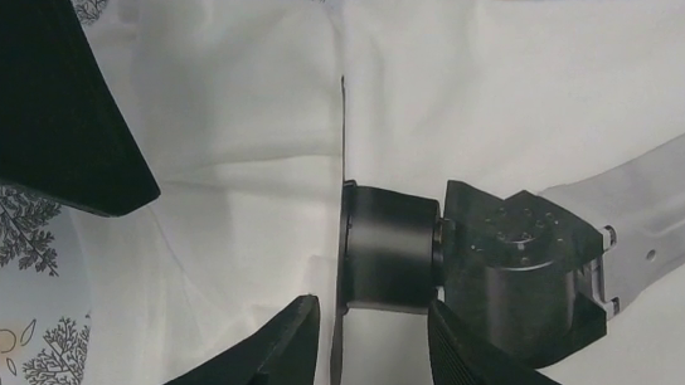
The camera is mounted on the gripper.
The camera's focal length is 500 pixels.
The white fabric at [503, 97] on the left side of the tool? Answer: no
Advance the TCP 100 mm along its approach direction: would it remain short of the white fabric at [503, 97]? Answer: no
